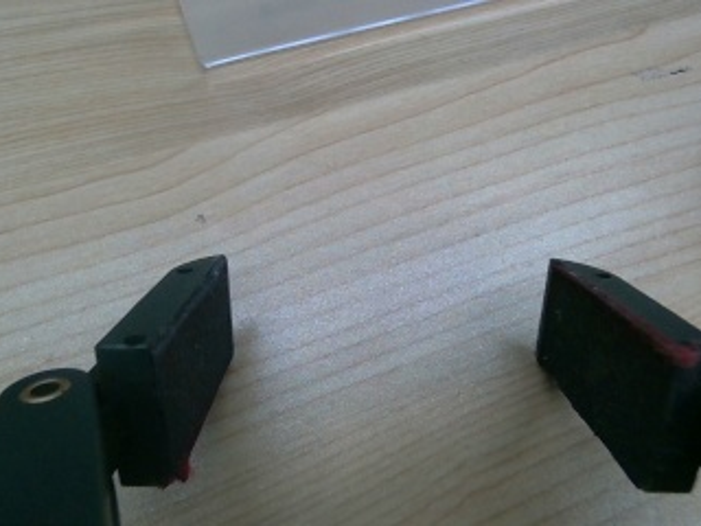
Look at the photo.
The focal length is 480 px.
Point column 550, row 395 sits 15.5 cm from the camera.
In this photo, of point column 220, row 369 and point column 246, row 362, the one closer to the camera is point column 220, row 369.
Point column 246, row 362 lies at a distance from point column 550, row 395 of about 9.9 cm.
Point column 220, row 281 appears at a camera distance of 10.7 cm.
